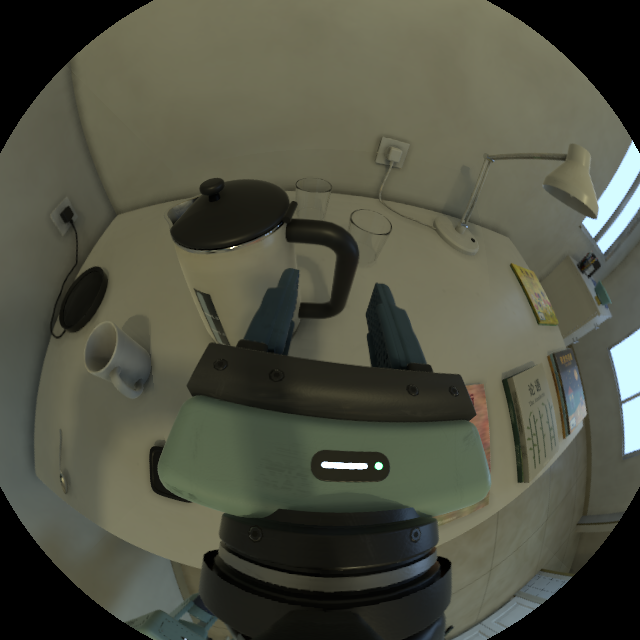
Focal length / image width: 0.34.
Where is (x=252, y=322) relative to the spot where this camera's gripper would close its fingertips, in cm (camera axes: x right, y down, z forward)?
(-4.0, 2.0, -5.9)

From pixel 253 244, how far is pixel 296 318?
157mm

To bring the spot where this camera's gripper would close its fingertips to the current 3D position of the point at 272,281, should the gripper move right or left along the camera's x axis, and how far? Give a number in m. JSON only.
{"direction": "left", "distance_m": 0.056}

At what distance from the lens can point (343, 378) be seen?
6.4 cm

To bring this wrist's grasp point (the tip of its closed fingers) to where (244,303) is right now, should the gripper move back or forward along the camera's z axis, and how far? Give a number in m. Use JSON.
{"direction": "forward", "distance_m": 0.051}

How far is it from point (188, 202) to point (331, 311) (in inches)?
8.83

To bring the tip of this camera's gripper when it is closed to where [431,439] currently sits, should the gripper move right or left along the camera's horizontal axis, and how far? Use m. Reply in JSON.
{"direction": "right", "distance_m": 0.021}

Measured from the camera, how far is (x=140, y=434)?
0.220 metres

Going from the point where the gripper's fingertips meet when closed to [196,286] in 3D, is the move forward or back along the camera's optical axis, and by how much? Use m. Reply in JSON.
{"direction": "forward", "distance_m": 0.032}

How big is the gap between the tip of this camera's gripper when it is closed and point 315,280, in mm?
247

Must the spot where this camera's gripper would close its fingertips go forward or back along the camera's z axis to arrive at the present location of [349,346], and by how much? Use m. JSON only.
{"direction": "forward", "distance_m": 0.184}

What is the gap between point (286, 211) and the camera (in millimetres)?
170

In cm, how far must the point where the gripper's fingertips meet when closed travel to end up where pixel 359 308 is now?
22.9

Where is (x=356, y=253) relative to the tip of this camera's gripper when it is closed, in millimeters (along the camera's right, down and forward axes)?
(25, -44, 48)

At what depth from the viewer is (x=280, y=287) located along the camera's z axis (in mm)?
119

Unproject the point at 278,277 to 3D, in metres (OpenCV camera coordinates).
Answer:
(-0.041, -0.042, 0.208)

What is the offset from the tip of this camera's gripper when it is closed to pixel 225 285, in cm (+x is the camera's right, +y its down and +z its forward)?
(-9.4, -1.1, 2.6)

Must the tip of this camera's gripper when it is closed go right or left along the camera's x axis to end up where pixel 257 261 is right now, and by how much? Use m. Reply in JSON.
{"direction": "left", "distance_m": 0.063}

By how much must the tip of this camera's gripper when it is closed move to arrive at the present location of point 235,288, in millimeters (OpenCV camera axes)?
(-86, -9, 32)

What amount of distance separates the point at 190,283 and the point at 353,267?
0.542 feet
